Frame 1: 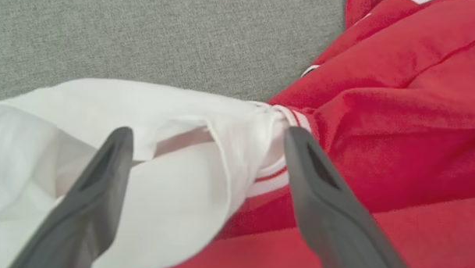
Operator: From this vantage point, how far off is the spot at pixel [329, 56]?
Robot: 200 millimetres
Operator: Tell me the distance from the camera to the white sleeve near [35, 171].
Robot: 119 millimetres
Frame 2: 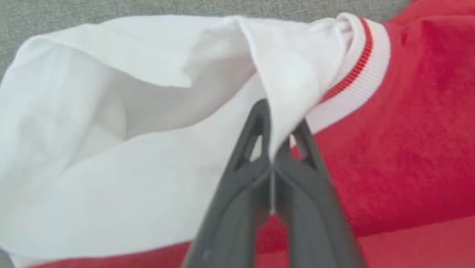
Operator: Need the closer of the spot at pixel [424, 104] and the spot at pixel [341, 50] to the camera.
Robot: the spot at pixel [341, 50]
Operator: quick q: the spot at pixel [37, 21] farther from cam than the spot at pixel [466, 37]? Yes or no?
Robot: yes
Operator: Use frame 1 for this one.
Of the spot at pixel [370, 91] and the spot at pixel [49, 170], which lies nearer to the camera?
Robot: the spot at pixel [49, 170]
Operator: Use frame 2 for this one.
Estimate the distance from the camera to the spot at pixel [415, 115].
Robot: 139 millimetres
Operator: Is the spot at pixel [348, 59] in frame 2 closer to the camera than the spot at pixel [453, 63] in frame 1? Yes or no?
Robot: yes
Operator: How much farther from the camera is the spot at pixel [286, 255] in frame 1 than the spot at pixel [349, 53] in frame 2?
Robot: 27 millimetres
